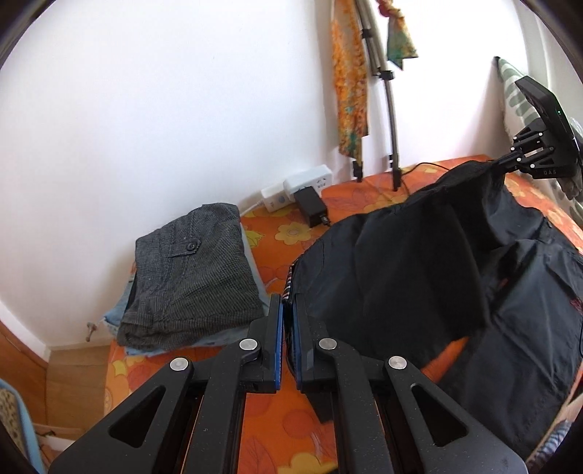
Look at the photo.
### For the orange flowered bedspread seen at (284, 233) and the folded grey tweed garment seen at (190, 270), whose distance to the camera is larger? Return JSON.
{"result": "orange flowered bedspread"}

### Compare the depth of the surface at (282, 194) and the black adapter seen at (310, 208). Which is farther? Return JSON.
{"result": "surface at (282, 194)"}

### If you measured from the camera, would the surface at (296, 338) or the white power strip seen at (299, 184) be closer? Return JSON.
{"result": "surface at (296, 338)"}

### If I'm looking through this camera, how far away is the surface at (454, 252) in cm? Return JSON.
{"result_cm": 15.2}

